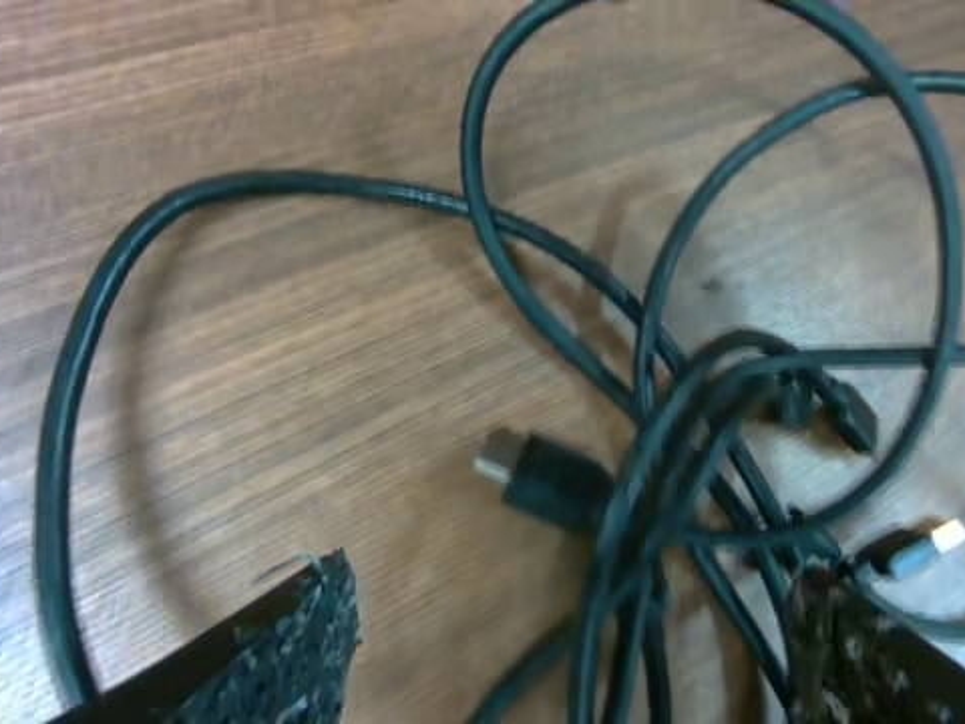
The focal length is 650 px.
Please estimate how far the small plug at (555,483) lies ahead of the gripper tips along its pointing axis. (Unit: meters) 0.063
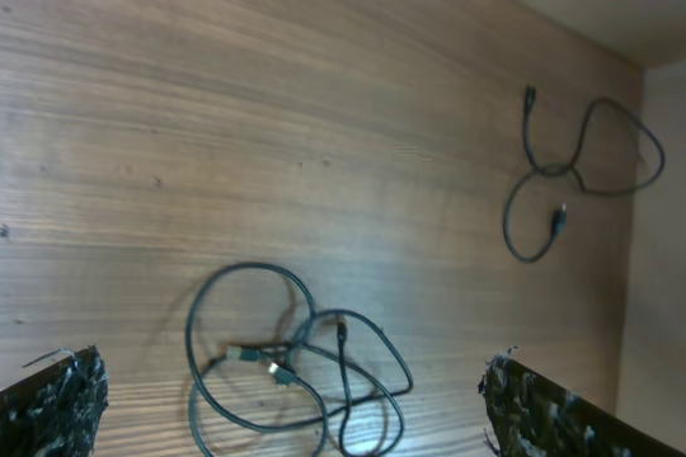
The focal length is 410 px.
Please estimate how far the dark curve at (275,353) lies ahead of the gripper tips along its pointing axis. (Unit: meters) 0.255
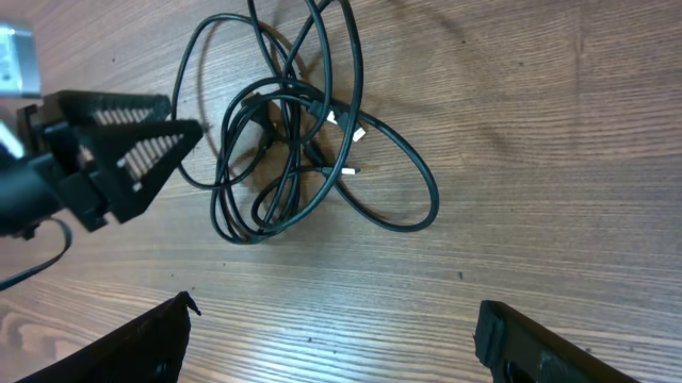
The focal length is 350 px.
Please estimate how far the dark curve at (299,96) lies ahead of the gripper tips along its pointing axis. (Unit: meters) 0.238
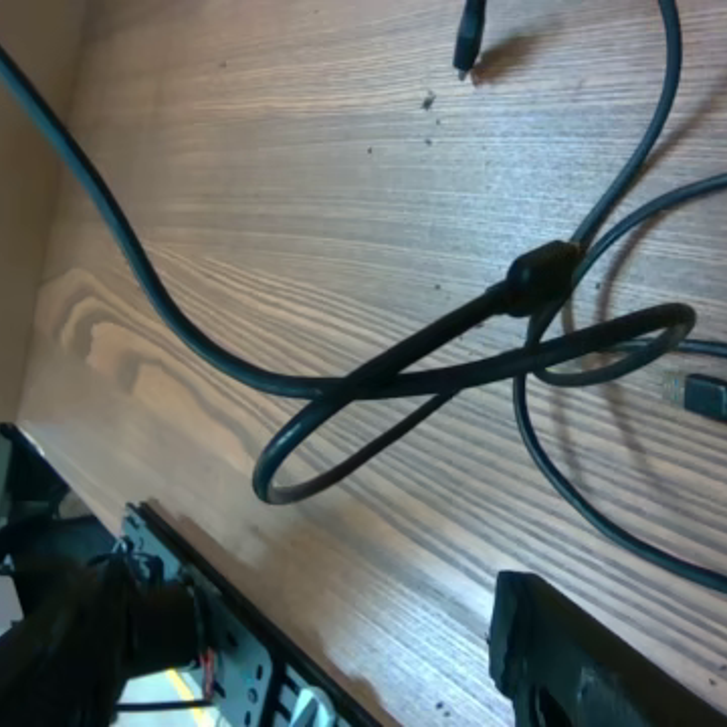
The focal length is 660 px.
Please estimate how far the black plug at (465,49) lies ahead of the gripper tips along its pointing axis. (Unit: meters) 0.317
